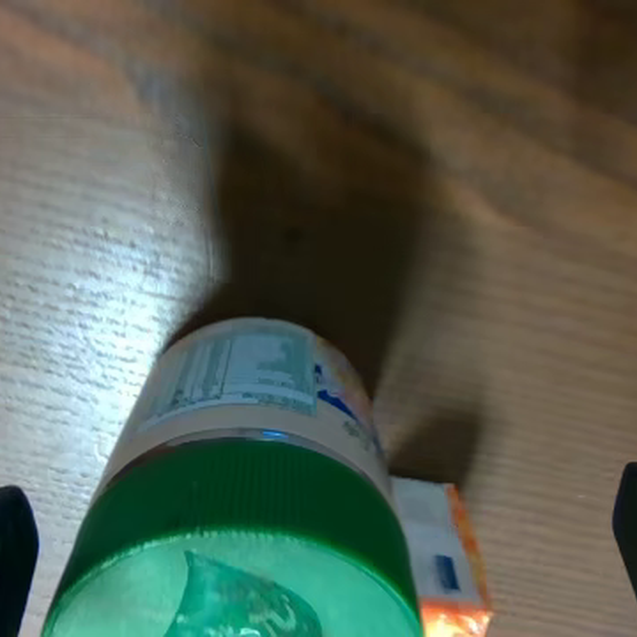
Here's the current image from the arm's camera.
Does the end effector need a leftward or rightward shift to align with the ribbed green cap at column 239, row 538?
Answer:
Left
